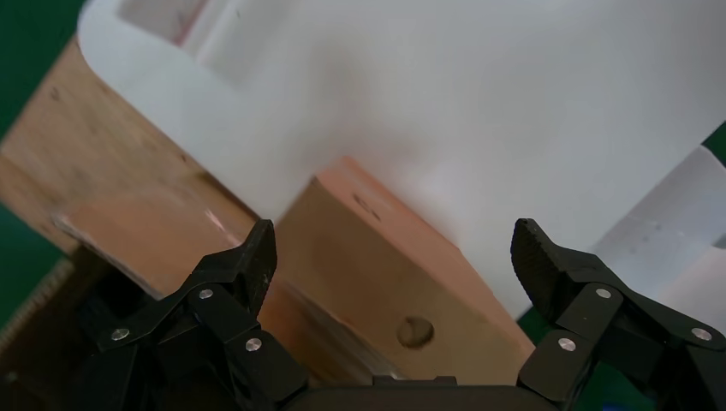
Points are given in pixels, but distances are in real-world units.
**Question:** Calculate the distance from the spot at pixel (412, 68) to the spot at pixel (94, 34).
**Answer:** 0.284 m

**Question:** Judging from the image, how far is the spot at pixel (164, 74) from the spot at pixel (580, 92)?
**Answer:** 0.384 m

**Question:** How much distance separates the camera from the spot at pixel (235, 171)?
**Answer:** 0.358 m

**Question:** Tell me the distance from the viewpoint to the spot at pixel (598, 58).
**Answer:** 0.342 m

